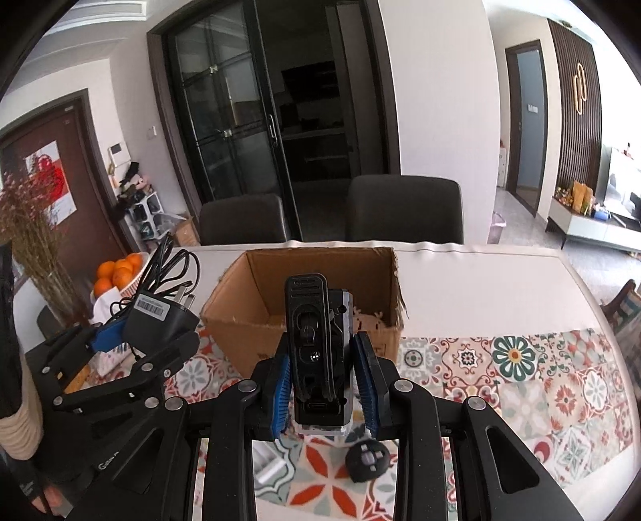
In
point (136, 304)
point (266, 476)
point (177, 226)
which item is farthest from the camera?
point (177, 226)

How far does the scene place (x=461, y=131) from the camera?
1.005 metres

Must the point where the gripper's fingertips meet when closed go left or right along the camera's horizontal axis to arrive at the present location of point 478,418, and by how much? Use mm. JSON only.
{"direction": "right", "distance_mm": 46}

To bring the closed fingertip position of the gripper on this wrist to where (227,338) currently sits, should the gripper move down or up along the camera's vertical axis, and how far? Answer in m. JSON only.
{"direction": "down", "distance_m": 0.038}

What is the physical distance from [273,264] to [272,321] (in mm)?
124

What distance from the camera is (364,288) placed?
37.2cm

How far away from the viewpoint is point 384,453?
229 mm

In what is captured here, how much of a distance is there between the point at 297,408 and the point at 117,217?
7.558ft

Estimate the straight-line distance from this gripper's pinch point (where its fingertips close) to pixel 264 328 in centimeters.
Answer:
13.3

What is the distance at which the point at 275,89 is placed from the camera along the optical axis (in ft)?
8.744

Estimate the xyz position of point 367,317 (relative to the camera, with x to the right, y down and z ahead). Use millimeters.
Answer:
(66, 63, 374)

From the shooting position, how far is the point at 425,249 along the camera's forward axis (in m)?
0.570

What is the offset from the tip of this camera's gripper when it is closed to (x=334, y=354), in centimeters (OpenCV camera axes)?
(0.3, -0.3, -2.7)

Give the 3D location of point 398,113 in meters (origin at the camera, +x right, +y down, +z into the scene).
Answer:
(0.385, -0.843, 1.036)

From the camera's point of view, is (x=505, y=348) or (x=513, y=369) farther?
(x=505, y=348)

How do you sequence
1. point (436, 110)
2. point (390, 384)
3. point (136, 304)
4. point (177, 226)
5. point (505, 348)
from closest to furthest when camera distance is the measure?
point (390, 384) → point (136, 304) → point (505, 348) → point (436, 110) → point (177, 226)

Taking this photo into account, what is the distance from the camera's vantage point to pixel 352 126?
136.0 cm

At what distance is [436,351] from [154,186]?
2248mm

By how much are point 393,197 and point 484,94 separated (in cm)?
95.4

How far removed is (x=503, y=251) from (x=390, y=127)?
0.929m

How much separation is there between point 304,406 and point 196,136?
1946mm

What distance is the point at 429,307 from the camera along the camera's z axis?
428 mm

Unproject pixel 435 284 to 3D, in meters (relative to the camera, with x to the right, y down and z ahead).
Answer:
(0.229, 0.018, 0.474)

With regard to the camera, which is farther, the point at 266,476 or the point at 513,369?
the point at 513,369

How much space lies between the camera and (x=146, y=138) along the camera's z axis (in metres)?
1.358

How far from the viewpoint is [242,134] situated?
1394 mm

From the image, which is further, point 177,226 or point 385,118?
point 177,226
